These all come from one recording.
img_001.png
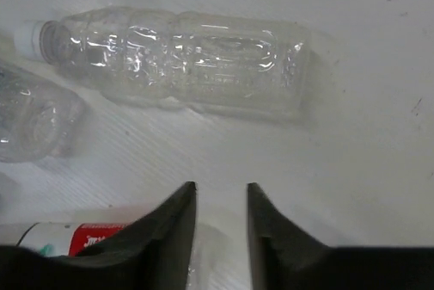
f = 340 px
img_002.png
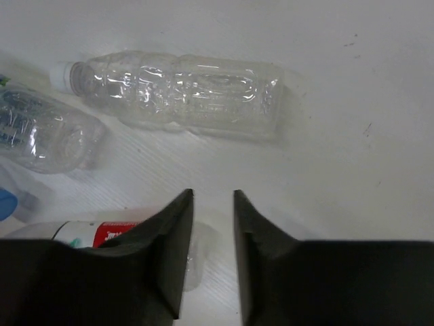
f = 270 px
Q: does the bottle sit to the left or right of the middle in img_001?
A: left
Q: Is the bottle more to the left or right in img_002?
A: left
